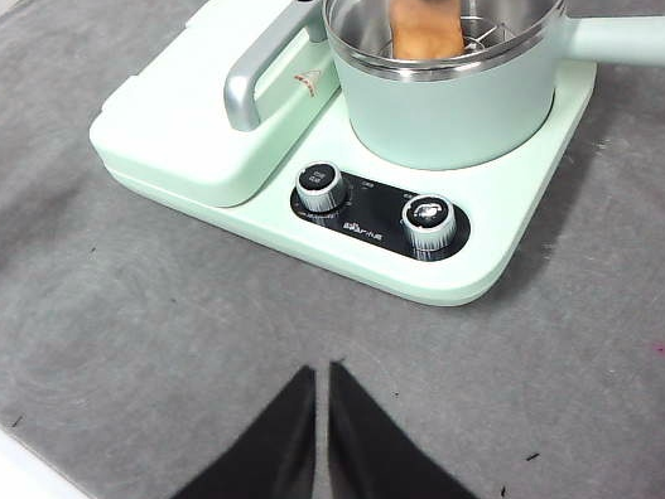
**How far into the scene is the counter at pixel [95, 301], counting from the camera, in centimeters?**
48

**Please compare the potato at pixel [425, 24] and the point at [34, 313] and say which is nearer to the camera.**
potato at pixel [425, 24]

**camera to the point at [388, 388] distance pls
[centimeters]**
38

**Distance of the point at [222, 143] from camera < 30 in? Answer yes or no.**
yes

